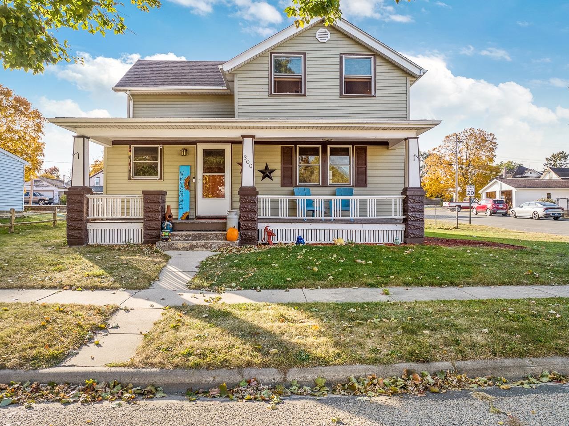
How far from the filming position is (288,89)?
10882mm

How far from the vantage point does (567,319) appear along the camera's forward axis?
13.0 ft

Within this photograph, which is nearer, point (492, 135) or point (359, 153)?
point (359, 153)

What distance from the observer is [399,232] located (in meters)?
9.56

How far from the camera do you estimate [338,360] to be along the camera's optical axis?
9.66 feet

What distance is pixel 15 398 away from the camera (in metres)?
2.54

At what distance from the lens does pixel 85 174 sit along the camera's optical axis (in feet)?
29.9

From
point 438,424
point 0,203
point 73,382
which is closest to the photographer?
point 438,424

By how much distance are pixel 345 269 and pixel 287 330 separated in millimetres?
3107

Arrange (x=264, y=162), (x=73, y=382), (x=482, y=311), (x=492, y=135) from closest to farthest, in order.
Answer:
1. (x=73, y=382)
2. (x=482, y=311)
3. (x=264, y=162)
4. (x=492, y=135)

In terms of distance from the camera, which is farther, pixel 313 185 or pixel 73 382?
pixel 313 185

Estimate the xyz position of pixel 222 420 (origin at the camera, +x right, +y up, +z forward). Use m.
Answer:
(-0.45, -1.50, 2.28)

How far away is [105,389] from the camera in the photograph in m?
2.68

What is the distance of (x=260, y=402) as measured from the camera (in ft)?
8.25

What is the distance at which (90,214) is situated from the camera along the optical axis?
924cm

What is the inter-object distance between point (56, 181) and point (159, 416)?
246 ft

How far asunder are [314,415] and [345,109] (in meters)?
10.1

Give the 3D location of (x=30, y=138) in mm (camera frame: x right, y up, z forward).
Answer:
(-20295, 5989, 25288)

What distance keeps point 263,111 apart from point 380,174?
15.4 ft

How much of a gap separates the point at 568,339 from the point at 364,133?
7.08 m

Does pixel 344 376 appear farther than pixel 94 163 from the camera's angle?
No

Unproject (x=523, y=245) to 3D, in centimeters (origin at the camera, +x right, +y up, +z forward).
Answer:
(711, -98, 937)

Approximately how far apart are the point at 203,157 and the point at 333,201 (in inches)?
188
